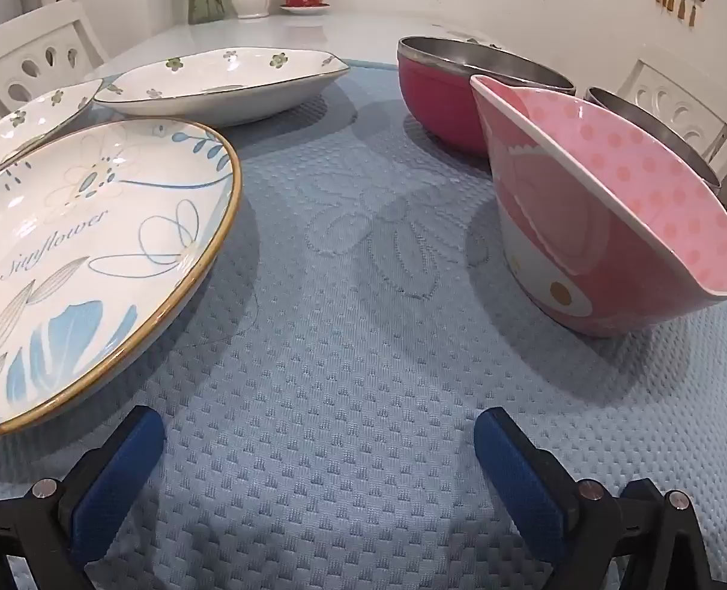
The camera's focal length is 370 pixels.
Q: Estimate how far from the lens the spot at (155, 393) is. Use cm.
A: roughly 10.4 centimeters
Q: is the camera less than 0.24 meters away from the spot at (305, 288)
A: yes
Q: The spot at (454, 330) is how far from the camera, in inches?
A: roughly 5.3 inches
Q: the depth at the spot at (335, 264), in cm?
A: roughly 14.8 centimeters
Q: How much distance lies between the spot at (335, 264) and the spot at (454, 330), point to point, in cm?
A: roughly 5.4 centimeters
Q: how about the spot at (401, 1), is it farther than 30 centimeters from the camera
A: yes
